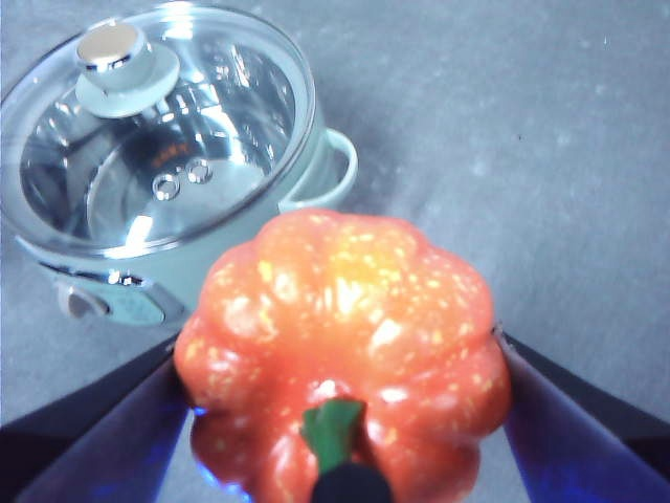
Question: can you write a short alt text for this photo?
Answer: a gripper holds a shiny orange-red toy pumpkin near a pale green pot with a glass lid on a grey surface.

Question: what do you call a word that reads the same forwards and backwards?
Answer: it's called a palindrome, like 'level'.

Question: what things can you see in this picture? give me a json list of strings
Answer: ["orange-red pumpkin", "pale green pot", "glass lid", "gripper fingers", "grey surface"]

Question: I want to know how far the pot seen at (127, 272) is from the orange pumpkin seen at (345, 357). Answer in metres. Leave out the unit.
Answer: 0.248

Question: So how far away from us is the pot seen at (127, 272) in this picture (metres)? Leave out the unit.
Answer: 0.296

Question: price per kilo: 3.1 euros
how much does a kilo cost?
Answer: 3.1 euros

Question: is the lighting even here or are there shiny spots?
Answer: there are bright shiny reflections, especially on the glass lid and the glossy surfaces.

